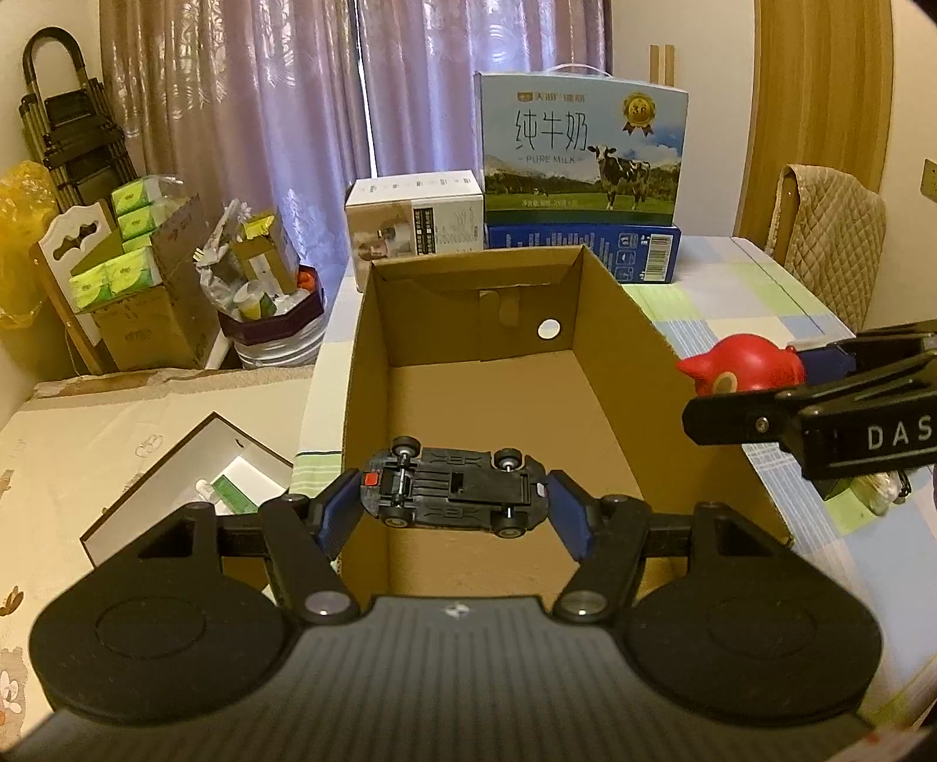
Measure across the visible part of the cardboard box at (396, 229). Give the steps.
Physical size ≈ 17.7 cm
Edge pixels: (349, 236), (482, 217)
Apparent size = sqrt((482 - 349)^2 + (236 - 217)^2) = 134 px
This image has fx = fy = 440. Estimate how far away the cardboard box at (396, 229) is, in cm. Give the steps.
Depth = focal length * physical size / apparent size = 440 * 17.7 / 134 = 58.1 cm
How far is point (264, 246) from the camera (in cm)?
97.6
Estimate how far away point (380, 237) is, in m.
0.556
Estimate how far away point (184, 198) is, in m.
1.033
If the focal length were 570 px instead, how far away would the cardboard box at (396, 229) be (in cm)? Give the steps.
Depth = focal length * physical size / apparent size = 570 * 17.7 / 134 = 75.3 cm
